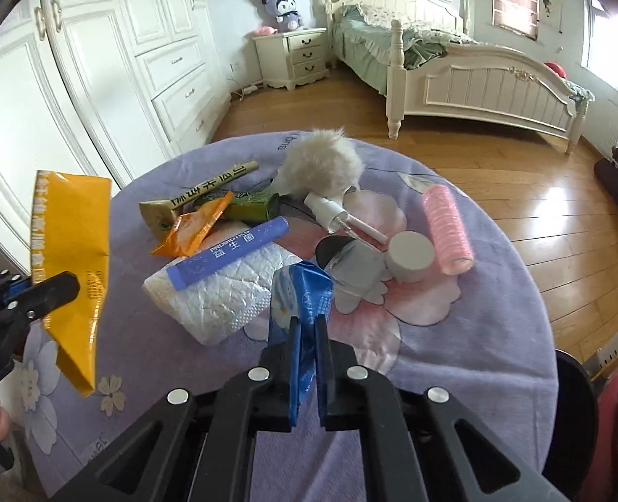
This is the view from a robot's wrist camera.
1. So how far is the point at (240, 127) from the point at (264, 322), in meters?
1.817 m
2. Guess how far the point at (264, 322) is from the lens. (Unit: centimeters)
17.3 cm
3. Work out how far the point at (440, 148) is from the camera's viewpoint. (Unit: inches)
49.0 in
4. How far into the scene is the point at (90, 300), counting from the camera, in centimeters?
11.3 cm
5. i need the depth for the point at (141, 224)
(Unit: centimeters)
25.2 cm
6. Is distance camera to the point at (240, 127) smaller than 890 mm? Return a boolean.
false
